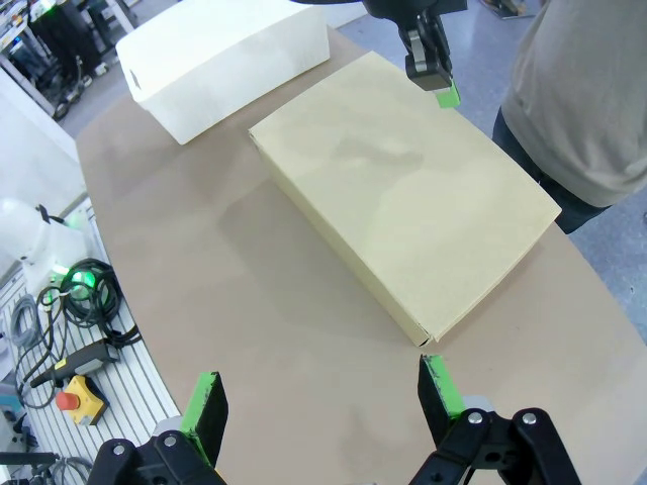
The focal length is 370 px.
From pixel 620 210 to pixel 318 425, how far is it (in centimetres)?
166.5

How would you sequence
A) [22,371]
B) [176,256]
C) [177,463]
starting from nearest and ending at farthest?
[177,463] < [176,256] < [22,371]

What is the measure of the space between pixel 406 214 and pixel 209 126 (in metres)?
0.424

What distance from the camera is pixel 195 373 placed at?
1.591 feet

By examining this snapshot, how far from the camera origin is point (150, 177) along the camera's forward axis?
61.3 centimetres

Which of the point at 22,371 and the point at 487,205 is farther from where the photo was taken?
the point at 22,371

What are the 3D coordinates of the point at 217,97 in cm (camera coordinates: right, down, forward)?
(-17.8, -26.9, 57.2)

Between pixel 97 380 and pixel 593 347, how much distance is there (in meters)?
0.912

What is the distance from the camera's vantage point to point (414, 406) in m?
0.425

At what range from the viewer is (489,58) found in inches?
70.73

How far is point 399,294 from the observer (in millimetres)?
355

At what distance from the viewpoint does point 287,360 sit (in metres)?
0.470

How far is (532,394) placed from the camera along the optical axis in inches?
15.80

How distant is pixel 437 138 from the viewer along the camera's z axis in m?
0.403

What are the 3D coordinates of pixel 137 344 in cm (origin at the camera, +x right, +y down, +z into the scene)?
(-37.2, 18.0, 66.3)

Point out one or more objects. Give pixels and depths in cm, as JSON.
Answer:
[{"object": "closed cardboard box", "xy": [404, 208], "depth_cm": 38.3}, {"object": "brown table", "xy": [253, 304], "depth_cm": 50.2}, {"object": "white box", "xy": [218, 61], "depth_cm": 50.4}]

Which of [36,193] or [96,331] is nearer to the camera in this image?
[96,331]

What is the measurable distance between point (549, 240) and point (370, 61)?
361 mm
